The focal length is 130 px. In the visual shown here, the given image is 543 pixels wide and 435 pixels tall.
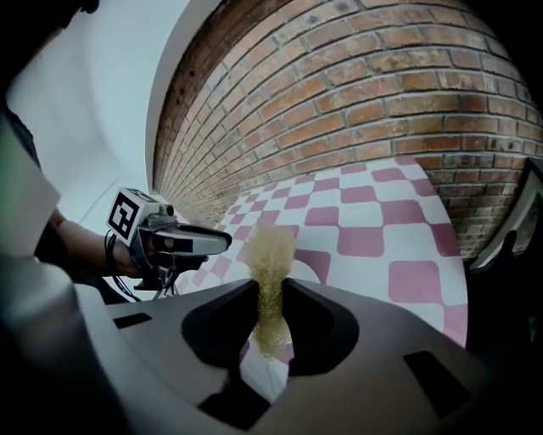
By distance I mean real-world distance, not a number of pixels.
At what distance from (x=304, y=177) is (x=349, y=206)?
25.5cm

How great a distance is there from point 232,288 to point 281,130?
1.563 feet

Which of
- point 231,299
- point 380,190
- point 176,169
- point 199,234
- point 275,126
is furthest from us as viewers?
point 176,169

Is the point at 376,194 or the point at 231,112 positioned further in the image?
the point at 231,112

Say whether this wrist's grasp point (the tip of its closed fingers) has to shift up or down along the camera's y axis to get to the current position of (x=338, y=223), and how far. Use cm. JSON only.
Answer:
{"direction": "up", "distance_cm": 3.7}

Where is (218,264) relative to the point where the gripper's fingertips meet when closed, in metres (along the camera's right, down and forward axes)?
(-0.158, 0.107, 0.281)

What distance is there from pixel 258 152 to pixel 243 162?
111mm

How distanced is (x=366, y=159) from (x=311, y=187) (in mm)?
204

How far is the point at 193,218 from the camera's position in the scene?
6.521 feet

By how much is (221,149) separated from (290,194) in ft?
1.403

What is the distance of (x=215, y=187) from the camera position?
88.3 centimetres

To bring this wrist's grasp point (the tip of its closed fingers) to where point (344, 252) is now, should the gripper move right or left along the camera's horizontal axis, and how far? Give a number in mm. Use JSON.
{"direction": "right", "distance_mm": 145}

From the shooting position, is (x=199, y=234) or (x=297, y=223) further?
(x=297, y=223)

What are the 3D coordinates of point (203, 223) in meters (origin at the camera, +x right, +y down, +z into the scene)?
(-1.026, 0.115, 1.867)

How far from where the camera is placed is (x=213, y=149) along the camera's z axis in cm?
60.5

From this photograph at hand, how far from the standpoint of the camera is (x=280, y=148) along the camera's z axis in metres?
0.455

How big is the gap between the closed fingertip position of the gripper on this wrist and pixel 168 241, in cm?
14.4

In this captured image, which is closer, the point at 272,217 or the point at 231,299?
the point at 231,299

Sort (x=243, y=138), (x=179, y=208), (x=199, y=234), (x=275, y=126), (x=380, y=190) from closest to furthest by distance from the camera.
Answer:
(x=199, y=234) < (x=380, y=190) < (x=275, y=126) < (x=243, y=138) < (x=179, y=208)

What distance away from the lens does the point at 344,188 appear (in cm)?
32.1

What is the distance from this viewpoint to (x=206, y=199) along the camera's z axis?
3.666 feet

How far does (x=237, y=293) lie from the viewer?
7.8cm

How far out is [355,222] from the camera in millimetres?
236

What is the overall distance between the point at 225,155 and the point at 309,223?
1.813ft

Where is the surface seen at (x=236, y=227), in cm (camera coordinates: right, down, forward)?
(-13.1, 4.6, 50.1)

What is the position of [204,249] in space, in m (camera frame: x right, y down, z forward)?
(-0.093, 0.049, 0.172)

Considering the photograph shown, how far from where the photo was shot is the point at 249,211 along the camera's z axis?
0.533m
